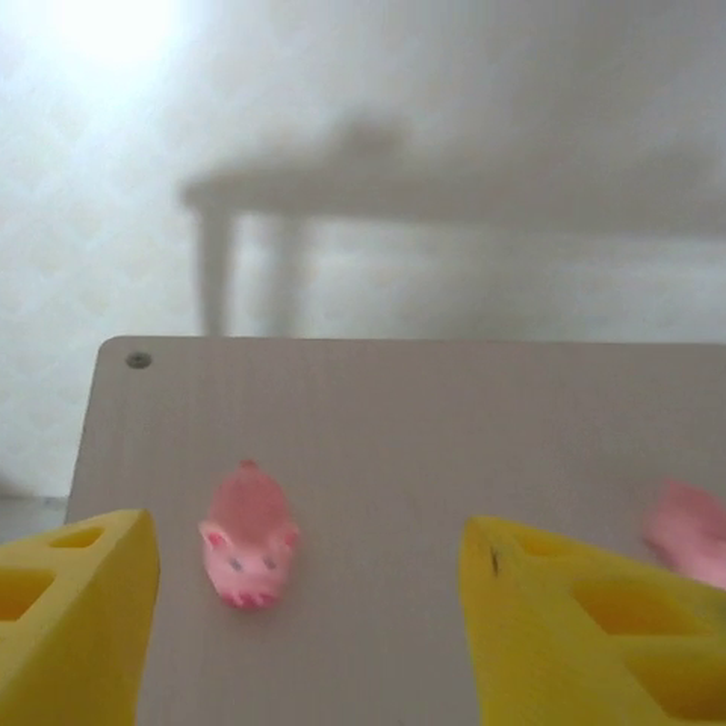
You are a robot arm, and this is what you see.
Query: If a robot sorting these two by position mixed up its rule and ordered them right-to-left instead of left-to-right, which comes first, the blurred pig at 708,537 or the corner pig at 247,537?
A. the corner pig
B. the blurred pig
Result: B
Query: If a reach ended at the corner pig at 247,537 instead of the blurred pig at 708,537, which way must the arm go to fix it, left or right?
A. left
B. right
Result: B
